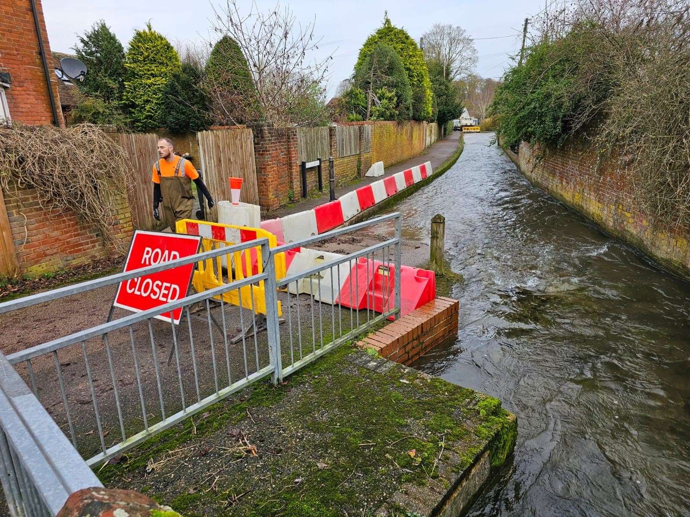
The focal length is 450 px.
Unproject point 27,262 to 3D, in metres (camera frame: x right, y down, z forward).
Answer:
(-4.28, 0.06, 6.02)

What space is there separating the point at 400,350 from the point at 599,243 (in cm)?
682

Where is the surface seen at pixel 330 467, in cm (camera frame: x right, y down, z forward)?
(-8, 121, 258)

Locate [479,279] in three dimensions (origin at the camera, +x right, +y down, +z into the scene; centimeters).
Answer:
(218, 34, 722)

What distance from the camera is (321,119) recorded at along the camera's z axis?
1625 cm

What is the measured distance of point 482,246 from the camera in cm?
912

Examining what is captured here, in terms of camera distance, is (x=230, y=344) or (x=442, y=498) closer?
(x=442, y=498)

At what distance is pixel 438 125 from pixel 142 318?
141ft

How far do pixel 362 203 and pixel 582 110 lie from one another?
19.5 feet

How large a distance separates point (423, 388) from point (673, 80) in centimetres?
633

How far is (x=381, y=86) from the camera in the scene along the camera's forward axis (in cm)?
2230

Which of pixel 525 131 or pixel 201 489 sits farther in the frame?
pixel 525 131

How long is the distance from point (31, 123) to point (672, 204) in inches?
500

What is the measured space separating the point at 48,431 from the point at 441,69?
5348 cm

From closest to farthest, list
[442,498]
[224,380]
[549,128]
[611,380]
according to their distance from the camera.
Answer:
[442,498] → [224,380] → [611,380] → [549,128]

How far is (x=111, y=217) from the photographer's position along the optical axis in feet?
23.0

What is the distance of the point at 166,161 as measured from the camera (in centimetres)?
618

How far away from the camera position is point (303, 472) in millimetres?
2537

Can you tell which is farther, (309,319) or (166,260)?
(309,319)

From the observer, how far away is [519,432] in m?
3.70

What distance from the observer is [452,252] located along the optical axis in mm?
8719

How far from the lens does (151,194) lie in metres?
8.03

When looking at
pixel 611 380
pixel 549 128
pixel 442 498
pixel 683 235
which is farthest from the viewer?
pixel 549 128
